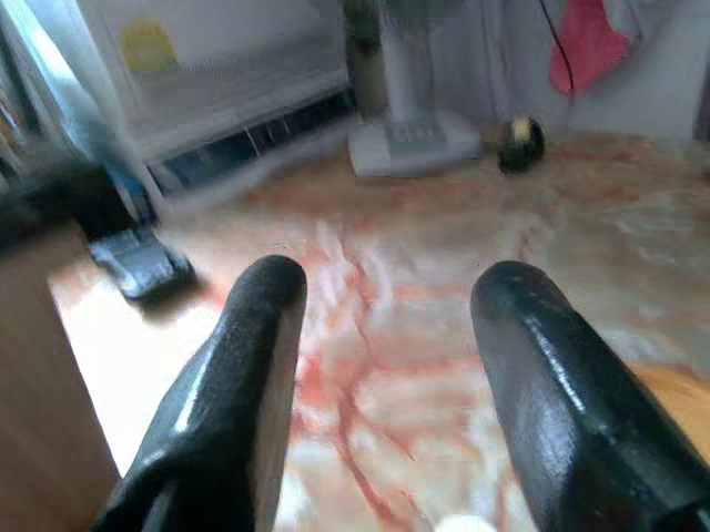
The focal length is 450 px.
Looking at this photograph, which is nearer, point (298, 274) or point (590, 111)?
point (298, 274)

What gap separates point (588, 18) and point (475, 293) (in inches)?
32.94

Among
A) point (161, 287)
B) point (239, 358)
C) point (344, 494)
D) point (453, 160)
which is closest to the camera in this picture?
point (239, 358)

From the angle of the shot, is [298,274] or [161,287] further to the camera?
[161,287]

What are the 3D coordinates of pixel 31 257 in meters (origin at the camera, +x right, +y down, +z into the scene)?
(-0.624, -0.012, 0.843)

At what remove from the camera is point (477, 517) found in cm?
28.5

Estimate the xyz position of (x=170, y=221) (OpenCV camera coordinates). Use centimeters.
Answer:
(-38.1, -8.6, 89.8)

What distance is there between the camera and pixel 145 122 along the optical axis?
0.816 meters

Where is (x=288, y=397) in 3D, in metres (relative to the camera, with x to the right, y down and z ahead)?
(-0.014, 0.026, 0.087)

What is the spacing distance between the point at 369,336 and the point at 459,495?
180mm

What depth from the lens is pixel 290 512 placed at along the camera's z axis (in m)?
0.312

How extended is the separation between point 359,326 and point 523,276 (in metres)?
0.379

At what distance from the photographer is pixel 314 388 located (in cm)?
40.5

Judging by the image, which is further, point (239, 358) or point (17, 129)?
point (17, 129)

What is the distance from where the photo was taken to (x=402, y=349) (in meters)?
0.424

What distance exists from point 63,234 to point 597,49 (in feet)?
3.367

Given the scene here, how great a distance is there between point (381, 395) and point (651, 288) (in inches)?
10.98

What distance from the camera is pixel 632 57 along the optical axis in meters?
0.761

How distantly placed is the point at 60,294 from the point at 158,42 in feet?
1.482

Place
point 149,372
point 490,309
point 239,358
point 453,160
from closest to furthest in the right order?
1. point 239,358
2. point 490,309
3. point 149,372
4. point 453,160

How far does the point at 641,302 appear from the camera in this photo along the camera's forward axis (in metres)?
0.414

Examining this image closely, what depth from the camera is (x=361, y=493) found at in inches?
12.37

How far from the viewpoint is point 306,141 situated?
103.3cm
